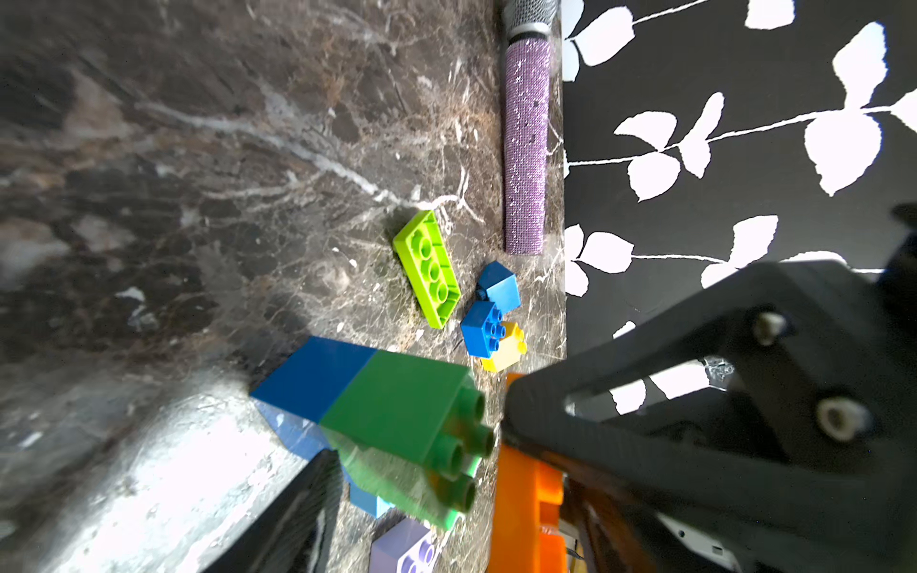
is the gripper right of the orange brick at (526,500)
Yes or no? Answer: No
